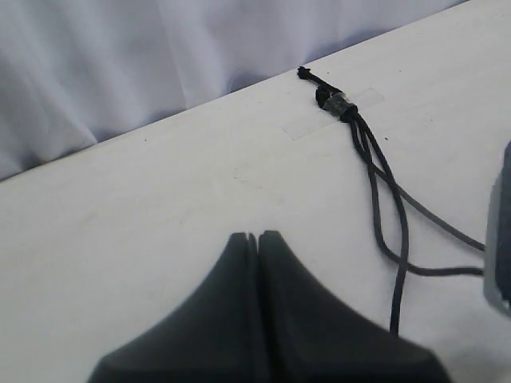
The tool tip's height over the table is 24.4 cm.
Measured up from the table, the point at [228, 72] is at 2.8 cm.
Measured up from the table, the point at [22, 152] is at 2.9 cm.
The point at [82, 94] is 7.6 cm above the table.
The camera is 35.4 cm above the table.
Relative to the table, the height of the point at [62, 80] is 10.3 cm.
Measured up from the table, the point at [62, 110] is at 7.2 cm.
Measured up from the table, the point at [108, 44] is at 12.6 cm.
